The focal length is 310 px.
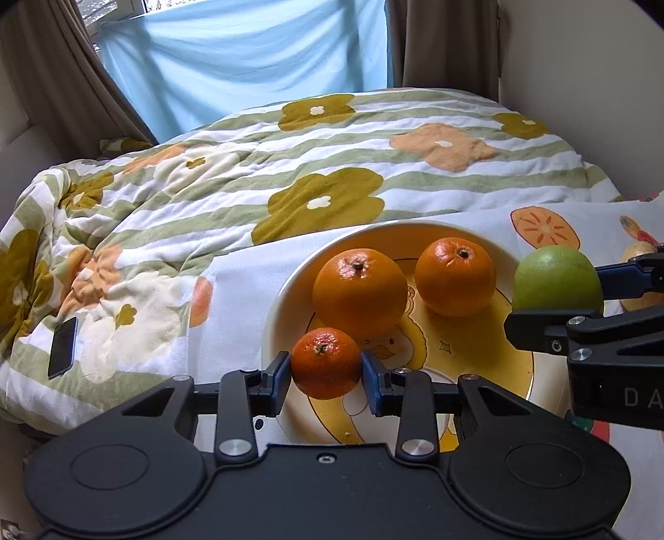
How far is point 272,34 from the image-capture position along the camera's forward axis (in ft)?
3.295

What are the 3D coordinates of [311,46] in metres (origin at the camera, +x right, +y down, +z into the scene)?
(-0.068, -1.089, 1.080)

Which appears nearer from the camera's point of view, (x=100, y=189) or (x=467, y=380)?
(x=467, y=380)

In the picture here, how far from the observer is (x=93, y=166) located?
3.008 ft

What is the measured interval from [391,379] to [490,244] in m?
0.157

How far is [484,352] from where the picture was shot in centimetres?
18.8

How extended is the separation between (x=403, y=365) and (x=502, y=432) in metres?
0.132

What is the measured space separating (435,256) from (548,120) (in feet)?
4.143

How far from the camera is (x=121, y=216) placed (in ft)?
2.383

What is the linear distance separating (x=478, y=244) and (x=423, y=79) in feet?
4.344

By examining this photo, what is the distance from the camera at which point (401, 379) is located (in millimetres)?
105

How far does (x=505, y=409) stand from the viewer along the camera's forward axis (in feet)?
0.257

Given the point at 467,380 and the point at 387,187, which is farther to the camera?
the point at 387,187

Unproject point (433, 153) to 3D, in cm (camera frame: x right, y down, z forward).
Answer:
(27.2, -34.3, 70.1)

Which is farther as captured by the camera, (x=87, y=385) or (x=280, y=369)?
(x=87, y=385)

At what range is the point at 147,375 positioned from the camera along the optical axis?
409 mm

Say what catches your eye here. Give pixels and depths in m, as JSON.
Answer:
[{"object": "small mandarin", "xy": [325, 362], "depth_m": 0.135}, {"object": "bowl", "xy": [278, 308], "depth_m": 0.198}, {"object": "dark phone", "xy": [63, 348], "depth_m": 0.460}, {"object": "larger orange", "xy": [359, 293], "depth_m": 0.178}]

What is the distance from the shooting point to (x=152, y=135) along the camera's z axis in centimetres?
119.9
